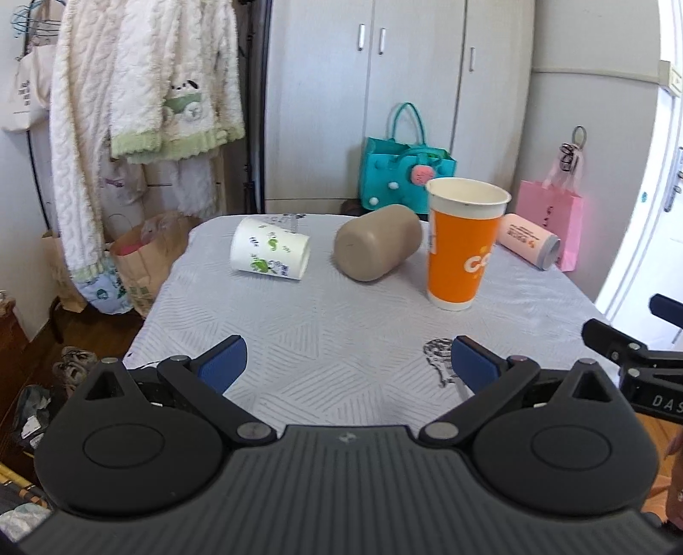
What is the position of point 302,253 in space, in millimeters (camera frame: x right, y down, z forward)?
(-43, -27, 351)

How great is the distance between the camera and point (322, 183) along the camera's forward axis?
109.3 centimetres

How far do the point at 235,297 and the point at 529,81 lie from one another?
137.3 centimetres

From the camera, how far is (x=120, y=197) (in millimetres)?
1042

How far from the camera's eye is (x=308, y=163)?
1.044 m

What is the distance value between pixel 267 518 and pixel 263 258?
1.048ft

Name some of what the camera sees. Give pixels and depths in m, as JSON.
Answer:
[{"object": "tan cup", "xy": [378, 242], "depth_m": 0.350}, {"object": "orange paper cup", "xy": [463, 247], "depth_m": 0.295}, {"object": "teal bag", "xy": [404, 177], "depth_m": 0.920}, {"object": "pink cup", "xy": [530, 239], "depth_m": 0.444}, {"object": "pink bag", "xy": [553, 224], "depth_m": 0.898}, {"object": "table", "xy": [320, 342], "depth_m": 0.292}]

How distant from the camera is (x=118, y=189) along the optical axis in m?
1.006

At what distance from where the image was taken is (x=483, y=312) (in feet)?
1.137

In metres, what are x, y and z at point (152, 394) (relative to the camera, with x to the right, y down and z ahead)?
(-0.060, 0.038, 0.083)

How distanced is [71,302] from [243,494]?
1427 millimetres

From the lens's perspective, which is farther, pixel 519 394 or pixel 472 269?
pixel 472 269

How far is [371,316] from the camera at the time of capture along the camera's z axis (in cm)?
33.0

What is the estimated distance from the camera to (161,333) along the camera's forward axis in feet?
0.891

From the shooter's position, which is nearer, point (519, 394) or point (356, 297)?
point (519, 394)

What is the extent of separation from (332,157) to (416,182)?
0.314 m

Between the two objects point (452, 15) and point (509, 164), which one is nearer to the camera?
point (452, 15)

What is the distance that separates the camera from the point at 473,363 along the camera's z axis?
4.55 inches
